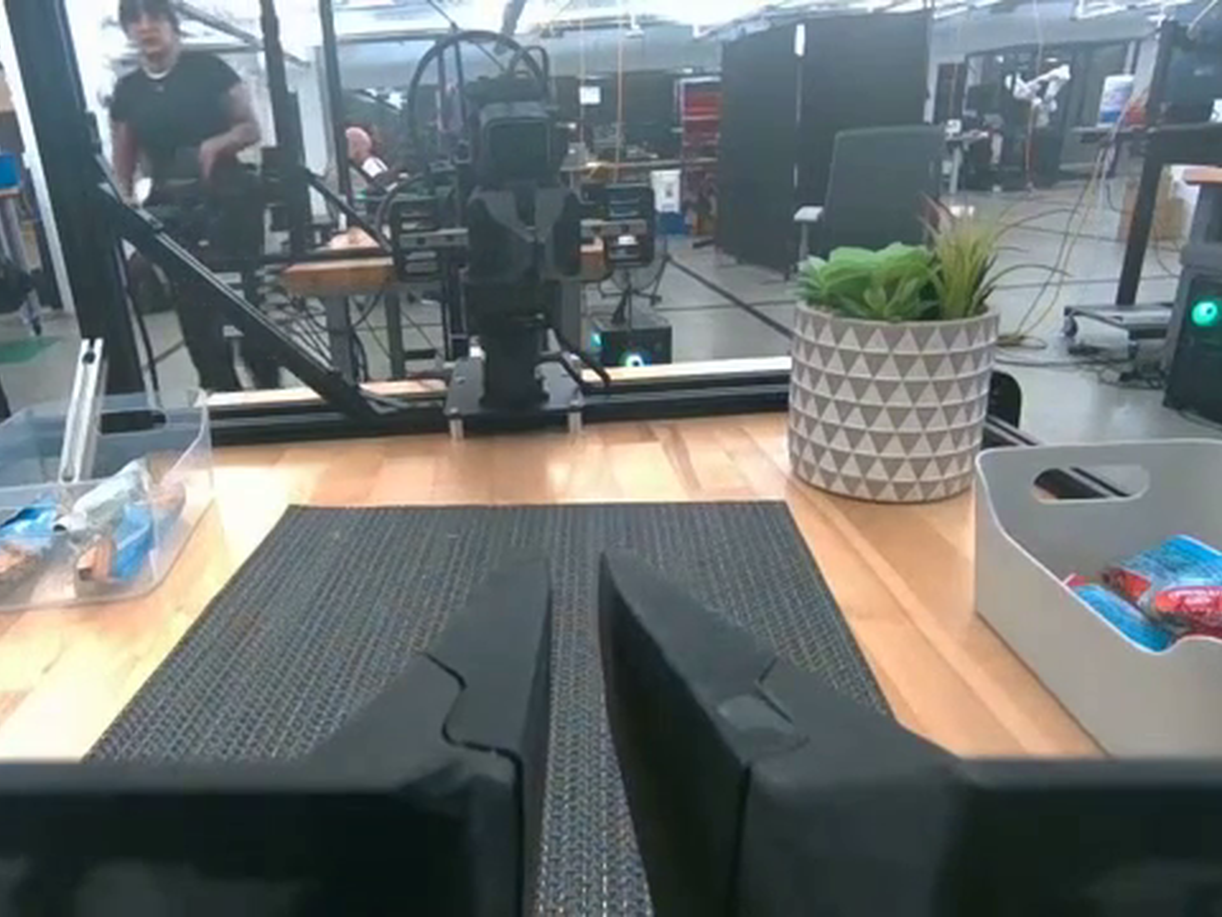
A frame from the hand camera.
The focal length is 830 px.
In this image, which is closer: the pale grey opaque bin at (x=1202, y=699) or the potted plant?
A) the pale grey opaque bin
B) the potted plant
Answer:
A)
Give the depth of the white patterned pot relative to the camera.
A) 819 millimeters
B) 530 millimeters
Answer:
B)
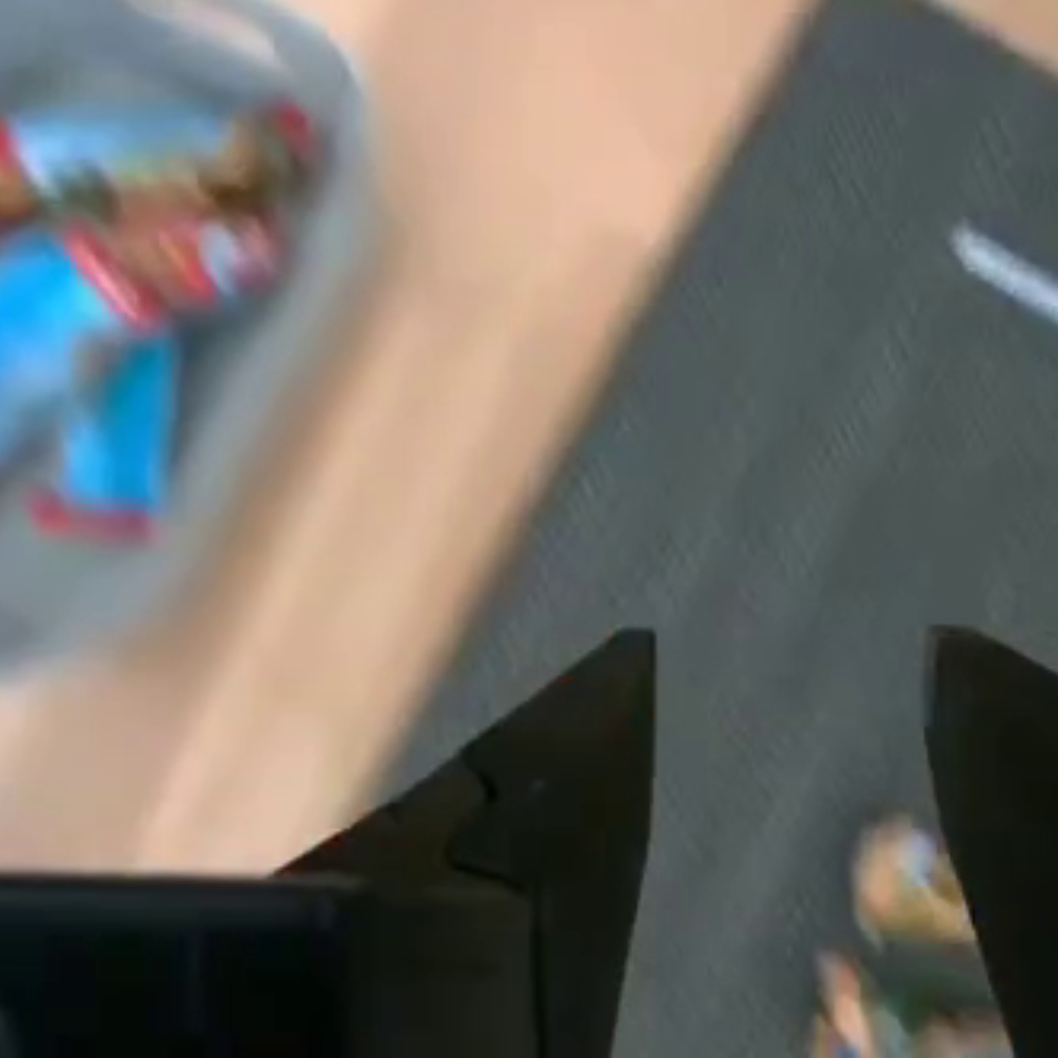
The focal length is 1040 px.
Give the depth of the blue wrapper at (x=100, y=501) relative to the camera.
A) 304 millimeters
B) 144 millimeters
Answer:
A)
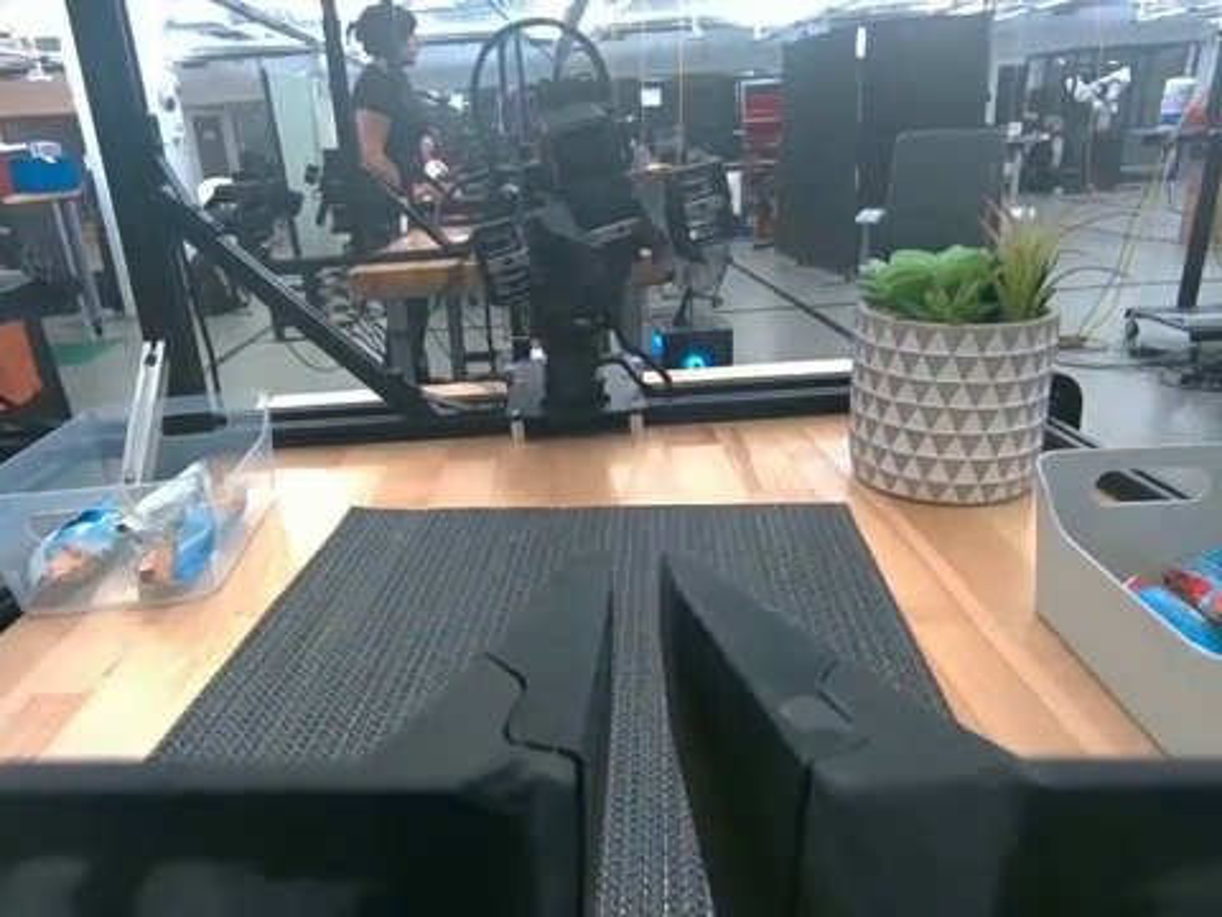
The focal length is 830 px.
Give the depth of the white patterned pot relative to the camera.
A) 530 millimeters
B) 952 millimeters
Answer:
A)
